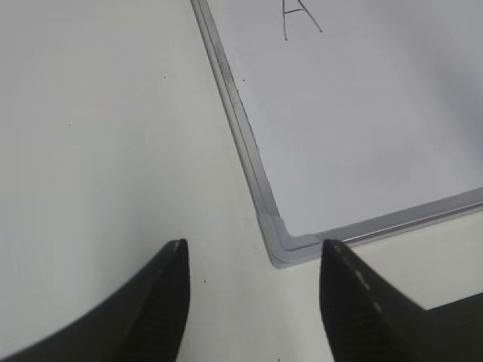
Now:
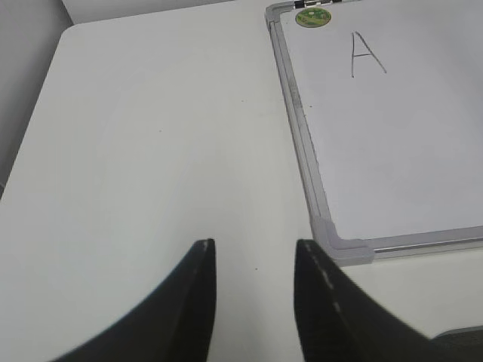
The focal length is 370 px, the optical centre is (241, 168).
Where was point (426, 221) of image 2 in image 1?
[376, 204]
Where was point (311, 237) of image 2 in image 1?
[259, 236]
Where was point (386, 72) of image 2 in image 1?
[321, 30]
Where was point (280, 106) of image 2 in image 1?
[209, 81]
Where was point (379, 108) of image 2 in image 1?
[318, 76]
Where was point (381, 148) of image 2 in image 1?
[323, 123]
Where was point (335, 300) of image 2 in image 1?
on the gripper
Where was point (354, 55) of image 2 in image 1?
[285, 11]
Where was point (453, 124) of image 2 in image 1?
[394, 89]
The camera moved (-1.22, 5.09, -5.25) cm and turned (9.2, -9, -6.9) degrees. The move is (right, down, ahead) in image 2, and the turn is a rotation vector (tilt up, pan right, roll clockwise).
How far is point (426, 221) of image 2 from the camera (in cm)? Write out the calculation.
Same point in image 1: (376, 204)
Lens distortion: small
With the camera's turn undone = (376, 204) rotated by (-9.2, 9, 6.9) degrees = (443, 292)
Parallax in y = 292 - 221 = 71 px
Pixels from centre = 292 - 168 = 124 px
Depth = (focal length * move down - pixels from centre * move ahead) / parallax = (370 * 5.09 - 124 * (-5.25)) / 71 = (1883.3 - (-651)) / 71 = 2534.3 / 71 = 35.7 cm
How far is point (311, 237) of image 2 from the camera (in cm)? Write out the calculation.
Same point in image 1: (259, 236)
Lens distortion: small
With the camera's turn undone = (259, 236) rotated by (-9.2, 9, 6.9) degrees = (308, 307)
Parallax in y = 307 - 237 = 70 px
Pixels from centre = 307 - 168 = 139 px
Depth = (focal length * move down - pixels from centre * move ahead) / parallax = (370 * 5.09 - 139 * (-5.25)) / 70 = (1883.3 - (-729.75)) / 70 = 2613.05 / 70 = 37.3 cm
